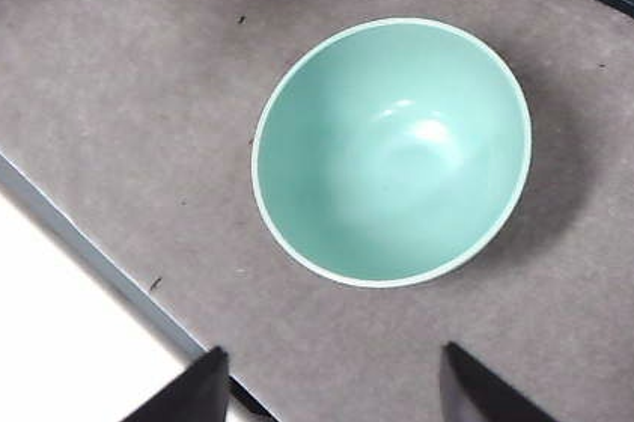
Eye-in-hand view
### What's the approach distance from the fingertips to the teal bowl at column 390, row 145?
22.4 cm.

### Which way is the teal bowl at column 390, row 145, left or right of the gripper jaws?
Right.

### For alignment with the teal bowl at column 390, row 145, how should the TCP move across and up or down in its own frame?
Right 2.9 cm; down 2.3 cm.

